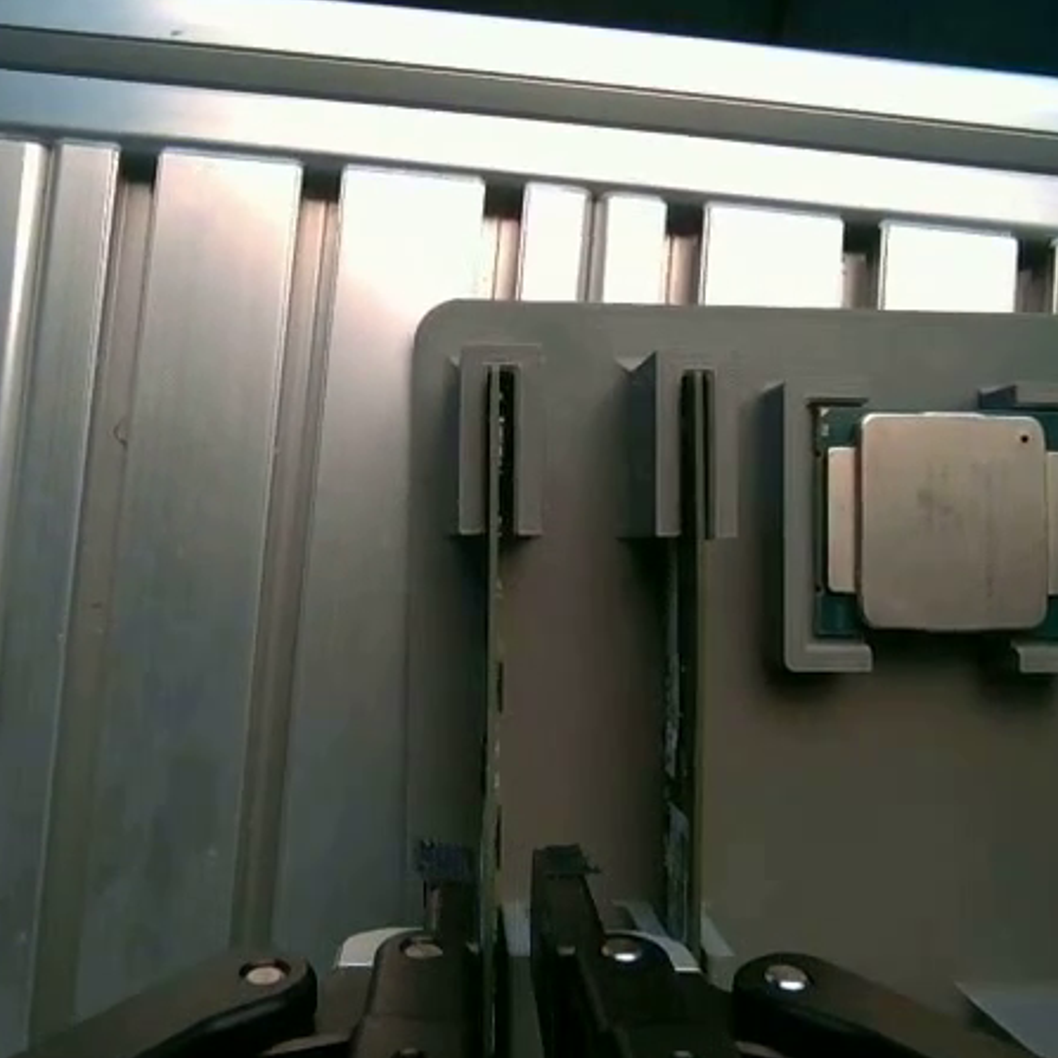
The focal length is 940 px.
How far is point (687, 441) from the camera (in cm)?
17.1
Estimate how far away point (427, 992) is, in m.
0.096
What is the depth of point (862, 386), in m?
0.186
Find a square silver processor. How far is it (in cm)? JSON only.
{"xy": [952, 526], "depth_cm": 18.1}
